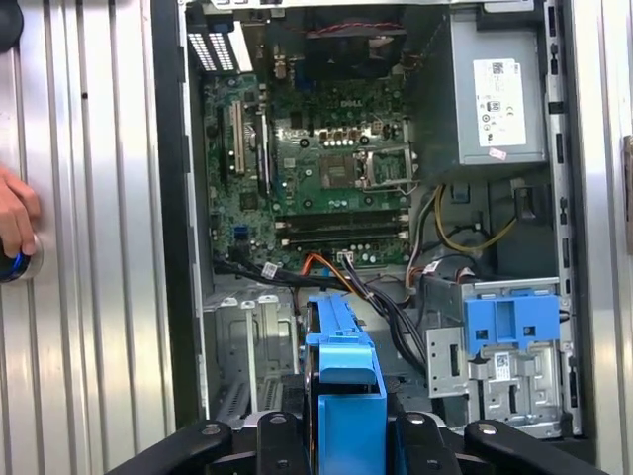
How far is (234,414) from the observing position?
1.263 feet

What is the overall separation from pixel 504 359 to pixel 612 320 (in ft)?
0.935

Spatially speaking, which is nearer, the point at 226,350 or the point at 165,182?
the point at 165,182

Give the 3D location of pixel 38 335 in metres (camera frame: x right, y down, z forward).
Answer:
(-0.346, 0.116, 0.484)

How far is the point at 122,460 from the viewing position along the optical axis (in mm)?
490

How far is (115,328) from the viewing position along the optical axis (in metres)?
0.489

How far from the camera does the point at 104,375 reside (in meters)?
0.488

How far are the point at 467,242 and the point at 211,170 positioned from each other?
0.332 meters

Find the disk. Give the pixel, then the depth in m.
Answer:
(344, 381), 0.122 m

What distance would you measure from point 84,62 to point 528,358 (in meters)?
0.606

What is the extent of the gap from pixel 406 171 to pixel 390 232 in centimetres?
7.4

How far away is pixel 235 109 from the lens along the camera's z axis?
46.6 cm

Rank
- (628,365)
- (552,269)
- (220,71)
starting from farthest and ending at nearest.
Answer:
(628,365), (220,71), (552,269)

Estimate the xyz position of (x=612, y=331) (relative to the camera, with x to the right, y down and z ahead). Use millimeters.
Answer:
(396, 117, 515)

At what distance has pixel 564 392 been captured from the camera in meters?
0.344

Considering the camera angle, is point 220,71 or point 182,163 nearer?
point 182,163

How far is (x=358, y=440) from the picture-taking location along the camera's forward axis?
0.117 m

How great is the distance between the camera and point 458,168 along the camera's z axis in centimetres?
36.3
